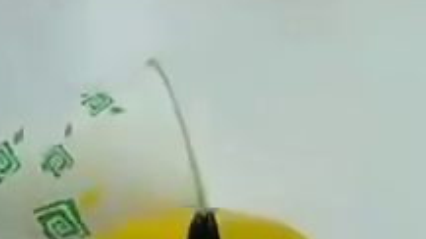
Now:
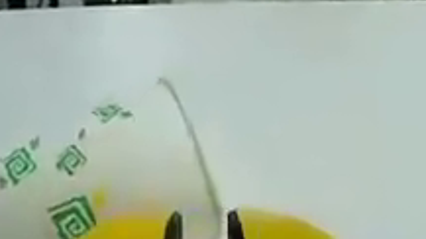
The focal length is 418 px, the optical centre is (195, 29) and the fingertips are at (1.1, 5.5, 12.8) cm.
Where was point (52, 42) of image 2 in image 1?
[36, 16]
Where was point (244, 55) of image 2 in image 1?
[231, 31]
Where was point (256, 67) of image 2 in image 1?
[243, 43]
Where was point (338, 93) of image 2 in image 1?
[326, 70]
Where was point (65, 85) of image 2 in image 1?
[50, 61]
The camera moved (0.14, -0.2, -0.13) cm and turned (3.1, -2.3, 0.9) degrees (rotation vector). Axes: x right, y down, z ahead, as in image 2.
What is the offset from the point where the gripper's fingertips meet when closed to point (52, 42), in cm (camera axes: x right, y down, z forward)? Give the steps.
Same point in image 1: (36, 16)
Lens distortion: small
Corrected for the turn = (36, 16) rotated by (-3.1, 2.3, -0.9) degrees = (55, 41)
Shift in x = 55 - 52 = 3 px, too small to triangulate
Estimated depth ≈ 35.2 cm
Right of the camera ≈ -12.6 cm
Down from the camera ≈ 1.1 cm
Offset = (right, down, depth) - fingertips = (-12.6, 1.1, 35.2) - (1.1, 5.5, 12.8) = (-13.7, -4.4, 22.4) cm
Between the fingers? no
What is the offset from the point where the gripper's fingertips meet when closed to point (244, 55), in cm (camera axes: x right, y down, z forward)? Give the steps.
Same point in image 1: (231, 31)
Lens distortion: small
Corrected for the turn = (231, 31) rotated by (-3.1, 2.3, -0.9) degrees = (248, 53)
Shift in x = 248 - 244 = 4 px, too small to triangulate
Estimated depth ≈ 34.2 cm
Right of the camera = (x - centre x) · depth / focal length = (244 - 195) · 34.2 / 418 = 4.0 cm
Down from the camera = (y - centre y) · depth / focal length = (55 - 29) · 34.2 / 418 = 2.1 cm
Offset = (right, down, depth) - fingertips = (4.0, 2.1, 34.2) - (1.1, 5.5, 12.8) = (2.9, -3.4, 21.4) cm
Between the fingers? no
